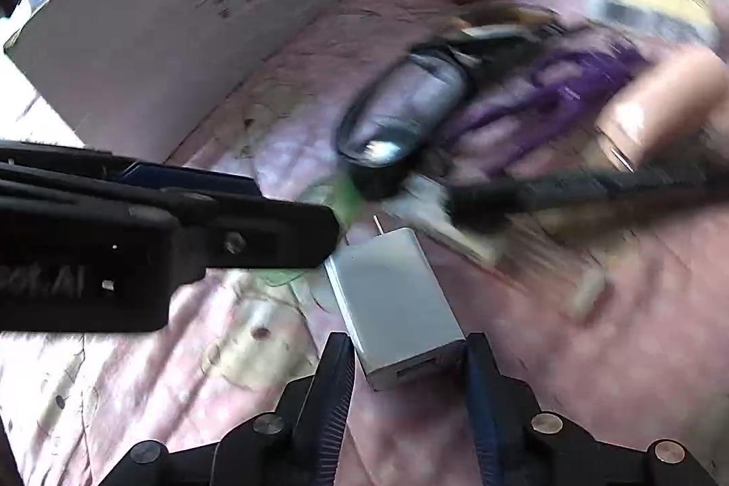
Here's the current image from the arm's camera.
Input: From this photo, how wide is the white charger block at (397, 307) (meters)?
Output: 0.030 m
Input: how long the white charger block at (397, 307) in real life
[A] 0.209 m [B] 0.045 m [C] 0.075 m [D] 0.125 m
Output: B
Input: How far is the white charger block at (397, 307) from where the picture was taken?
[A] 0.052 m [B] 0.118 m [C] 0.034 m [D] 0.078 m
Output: B
